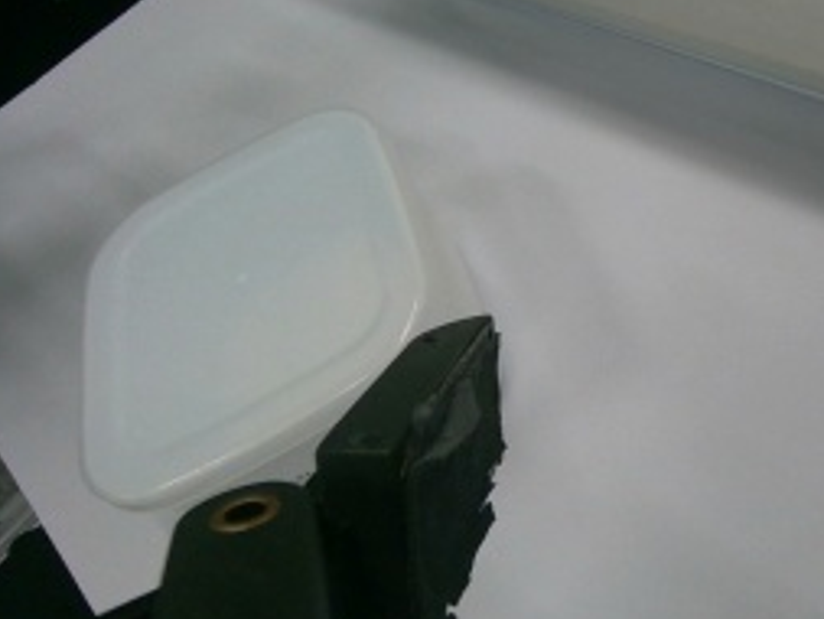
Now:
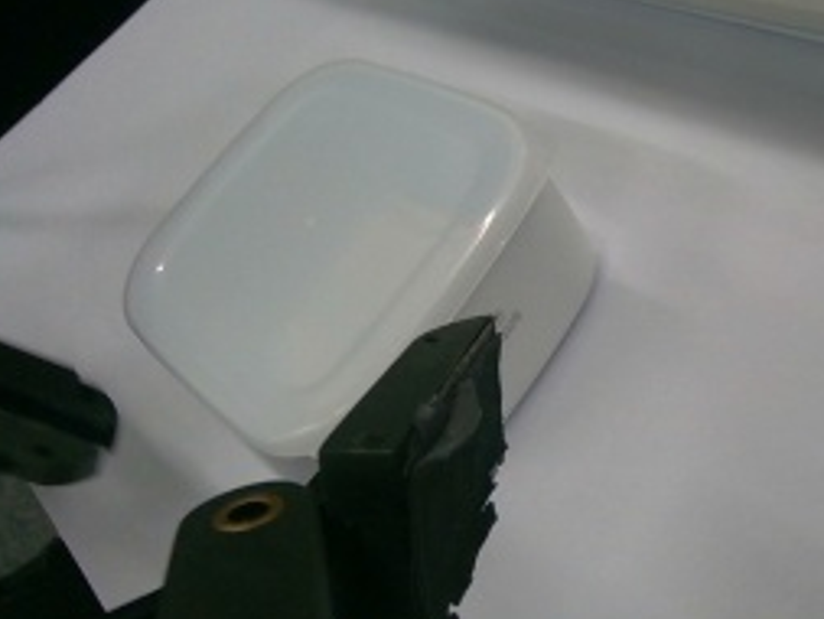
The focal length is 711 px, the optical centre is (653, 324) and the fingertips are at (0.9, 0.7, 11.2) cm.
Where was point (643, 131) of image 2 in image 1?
[652, 171]
